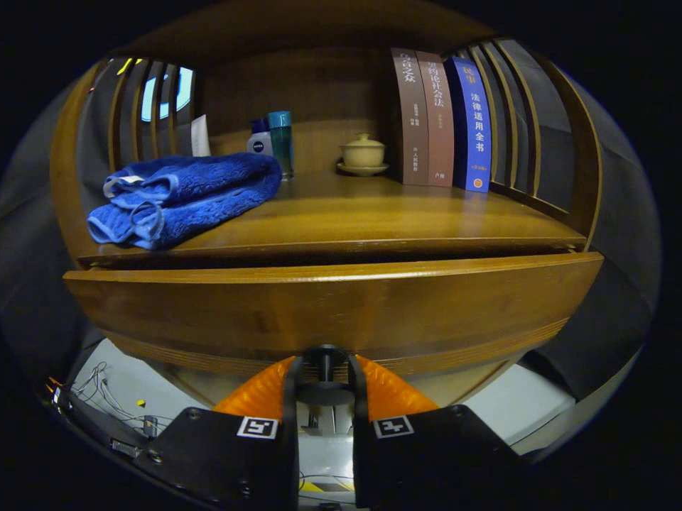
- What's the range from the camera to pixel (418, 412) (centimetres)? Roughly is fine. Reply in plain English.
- The camera is separated from pixel (418, 412) by 6 cm.
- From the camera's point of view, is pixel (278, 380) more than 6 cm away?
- Yes.
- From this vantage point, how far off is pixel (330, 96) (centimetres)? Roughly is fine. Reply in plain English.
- Pixel (330, 96) has a depth from the camera of 35 cm.
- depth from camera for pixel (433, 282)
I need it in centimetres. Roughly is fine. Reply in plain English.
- In this image, the depth of pixel (433, 282) is roughly 10 cm.
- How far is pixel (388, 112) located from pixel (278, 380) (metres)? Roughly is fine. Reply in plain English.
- Pixel (388, 112) and pixel (278, 380) are 0.49 m apart.
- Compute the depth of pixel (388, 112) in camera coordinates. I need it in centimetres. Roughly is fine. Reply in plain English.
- Pixel (388, 112) appears at a camera distance of 37 cm.
